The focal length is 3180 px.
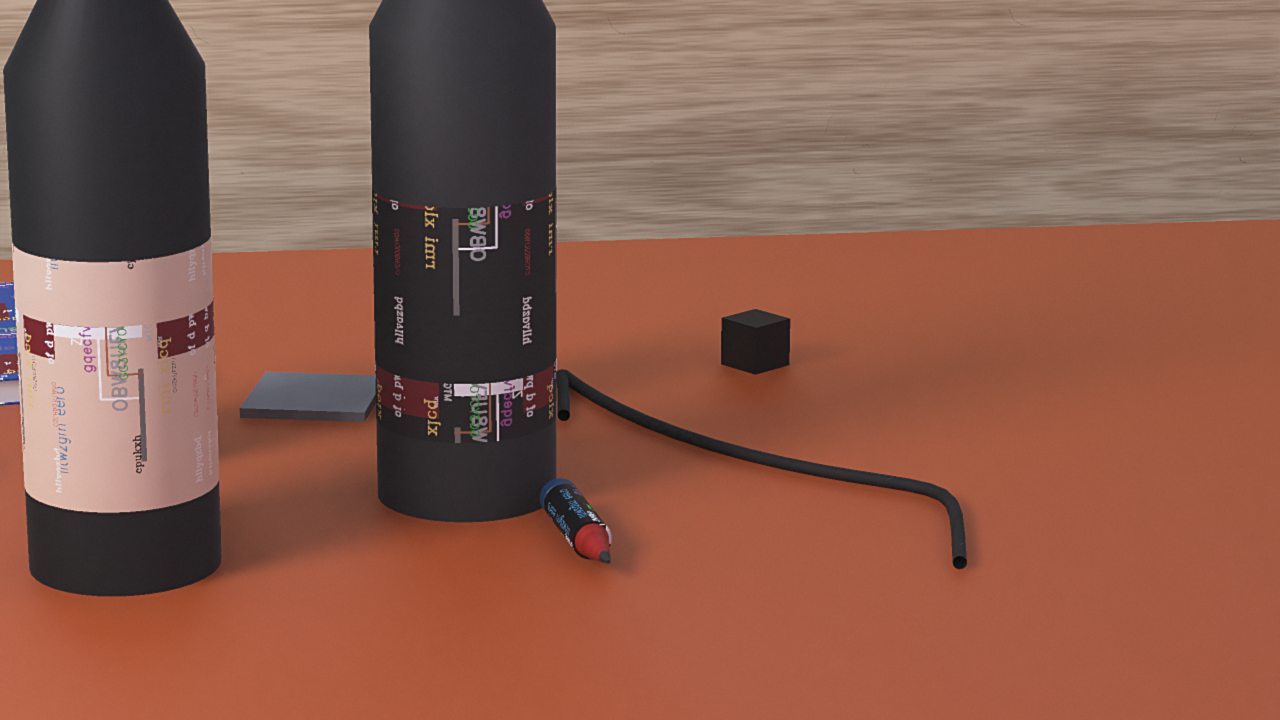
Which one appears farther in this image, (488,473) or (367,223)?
(367,223)

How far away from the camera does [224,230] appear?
85.09 inches

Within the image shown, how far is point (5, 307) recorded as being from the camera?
1.83 metres

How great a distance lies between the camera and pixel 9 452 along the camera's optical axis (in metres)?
1.62

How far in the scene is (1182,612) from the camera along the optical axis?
55.71 inches

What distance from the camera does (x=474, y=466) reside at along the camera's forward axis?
1.51 meters

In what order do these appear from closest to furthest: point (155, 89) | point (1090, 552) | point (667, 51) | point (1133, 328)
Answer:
point (155, 89)
point (1090, 552)
point (1133, 328)
point (667, 51)

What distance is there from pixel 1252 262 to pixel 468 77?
2.334 ft

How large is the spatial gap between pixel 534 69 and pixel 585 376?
1.024 feet

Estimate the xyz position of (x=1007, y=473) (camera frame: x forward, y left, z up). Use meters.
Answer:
(1.598, -0.185, -0.057)

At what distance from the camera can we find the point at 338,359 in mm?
1781

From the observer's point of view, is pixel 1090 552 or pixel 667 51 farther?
pixel 667 51

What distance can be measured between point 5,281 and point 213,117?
25.4 centimetres

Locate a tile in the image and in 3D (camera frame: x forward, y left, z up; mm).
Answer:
[311, 397], at (1695, 175, -20)

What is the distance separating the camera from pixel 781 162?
2.21 m

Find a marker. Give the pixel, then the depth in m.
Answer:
[576,520], 1.476 m

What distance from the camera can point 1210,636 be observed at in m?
1.39

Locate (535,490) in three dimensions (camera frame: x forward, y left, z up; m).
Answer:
(1.536, 0.050, -0.063)

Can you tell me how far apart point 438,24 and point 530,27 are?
1.73 inches
